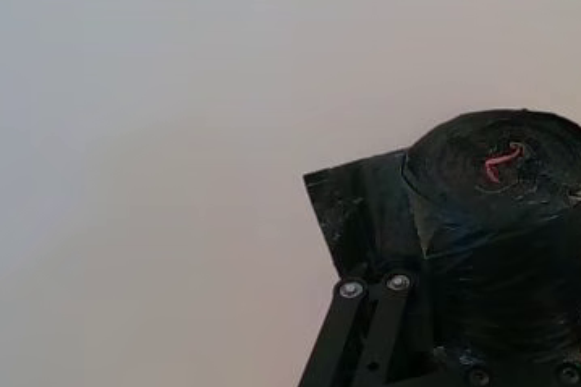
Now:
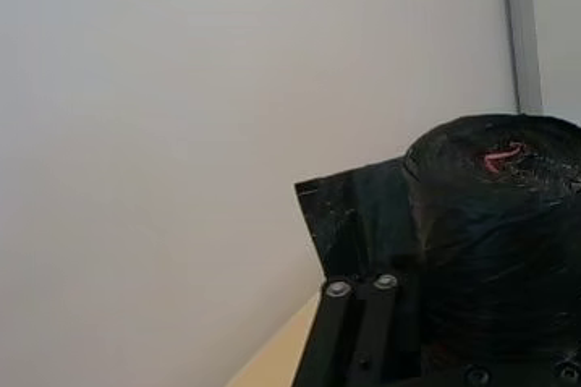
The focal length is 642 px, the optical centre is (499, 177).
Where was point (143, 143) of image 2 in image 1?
[522, 50]
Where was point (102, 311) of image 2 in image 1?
hidden
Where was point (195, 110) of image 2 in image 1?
[556, 26]
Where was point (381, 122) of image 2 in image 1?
out of view
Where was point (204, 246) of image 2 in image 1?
hidden
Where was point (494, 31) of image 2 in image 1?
out of view
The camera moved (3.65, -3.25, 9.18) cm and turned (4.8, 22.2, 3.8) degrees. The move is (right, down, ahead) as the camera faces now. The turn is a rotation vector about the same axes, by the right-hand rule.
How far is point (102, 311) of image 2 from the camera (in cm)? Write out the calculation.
In image 1: hidden, so can't triangulate
Depth by eye ≈ 37.0 cm
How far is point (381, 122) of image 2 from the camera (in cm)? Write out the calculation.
In image 1: out of view, so can't triangulate
Depth by eye ≈ 59.8 cm
